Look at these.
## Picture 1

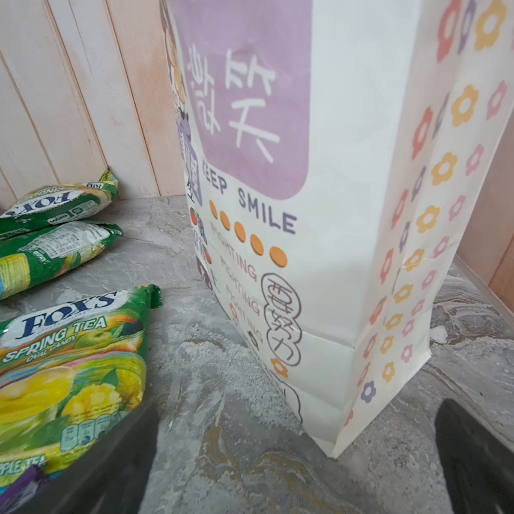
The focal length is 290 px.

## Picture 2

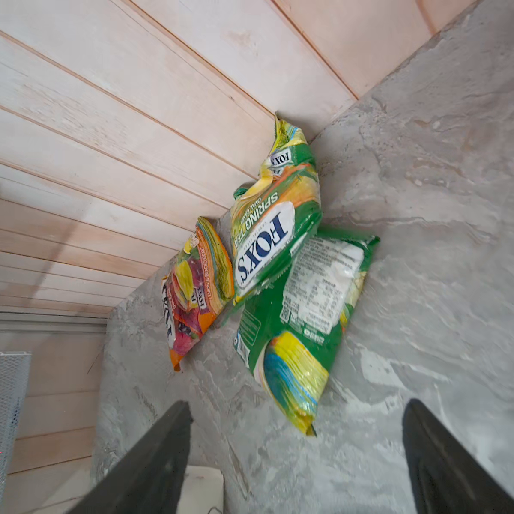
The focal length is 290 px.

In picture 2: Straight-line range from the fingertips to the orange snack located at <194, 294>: 28.6 cm.
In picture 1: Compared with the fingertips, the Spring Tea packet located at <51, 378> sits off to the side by 15.8 cm to the left.
